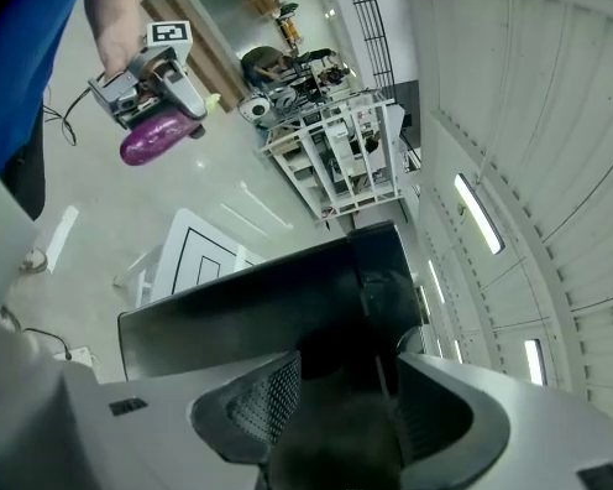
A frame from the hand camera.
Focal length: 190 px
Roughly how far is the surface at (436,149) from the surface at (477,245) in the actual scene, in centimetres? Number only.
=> 197
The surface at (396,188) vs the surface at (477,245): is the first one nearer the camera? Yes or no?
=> no
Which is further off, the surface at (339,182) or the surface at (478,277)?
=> surface at (339,182)
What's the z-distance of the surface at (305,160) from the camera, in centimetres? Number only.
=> 292
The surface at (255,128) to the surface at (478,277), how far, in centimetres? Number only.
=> 450
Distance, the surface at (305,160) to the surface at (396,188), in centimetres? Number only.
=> 184
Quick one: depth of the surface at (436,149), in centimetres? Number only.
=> 283
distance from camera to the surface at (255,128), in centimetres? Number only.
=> 271
